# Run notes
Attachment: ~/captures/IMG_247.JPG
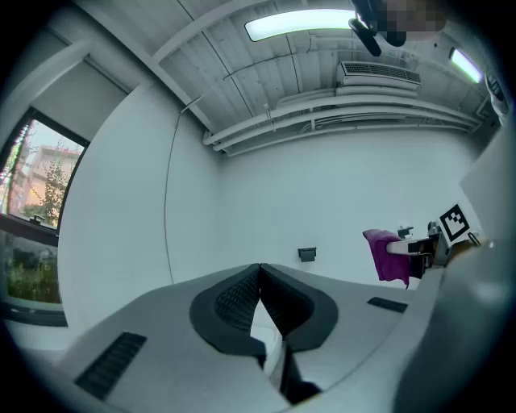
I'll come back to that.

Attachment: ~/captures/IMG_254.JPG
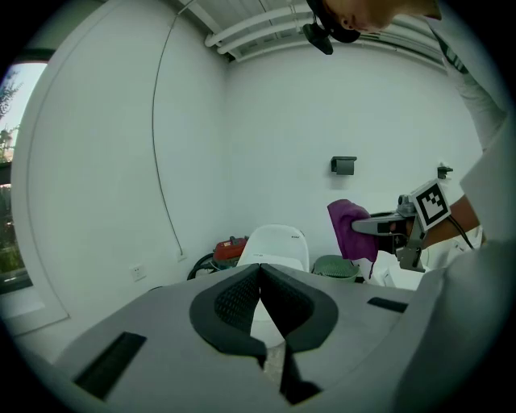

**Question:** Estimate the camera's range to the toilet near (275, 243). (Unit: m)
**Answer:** About 0.79 m

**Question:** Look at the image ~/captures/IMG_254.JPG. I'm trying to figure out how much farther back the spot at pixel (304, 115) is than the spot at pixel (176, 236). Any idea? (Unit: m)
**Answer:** About 0.12 m

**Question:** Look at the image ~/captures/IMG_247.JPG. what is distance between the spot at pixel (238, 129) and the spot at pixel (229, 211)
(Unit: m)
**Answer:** About 1.09 m

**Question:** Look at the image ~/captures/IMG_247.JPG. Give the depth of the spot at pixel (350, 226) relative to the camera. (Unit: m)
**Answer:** About 1.12 m

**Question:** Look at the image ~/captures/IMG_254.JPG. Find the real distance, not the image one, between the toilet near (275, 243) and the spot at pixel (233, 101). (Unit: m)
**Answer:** About 1.53 m

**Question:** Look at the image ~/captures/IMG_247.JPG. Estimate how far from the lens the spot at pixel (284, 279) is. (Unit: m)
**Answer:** About 0.08 m

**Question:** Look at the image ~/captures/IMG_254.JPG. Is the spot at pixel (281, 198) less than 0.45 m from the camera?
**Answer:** No

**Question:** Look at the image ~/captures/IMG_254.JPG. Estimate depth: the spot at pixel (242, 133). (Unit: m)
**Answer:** About 1.15 m

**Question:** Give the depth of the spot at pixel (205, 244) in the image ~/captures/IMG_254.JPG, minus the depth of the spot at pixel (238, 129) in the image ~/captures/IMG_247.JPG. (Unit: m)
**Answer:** -0.37 m

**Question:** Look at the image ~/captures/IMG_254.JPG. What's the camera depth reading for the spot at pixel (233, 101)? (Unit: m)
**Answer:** About 1.13 m

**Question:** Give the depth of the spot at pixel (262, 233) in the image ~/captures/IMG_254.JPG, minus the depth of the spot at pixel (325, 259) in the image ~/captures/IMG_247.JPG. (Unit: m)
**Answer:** -0.30 m

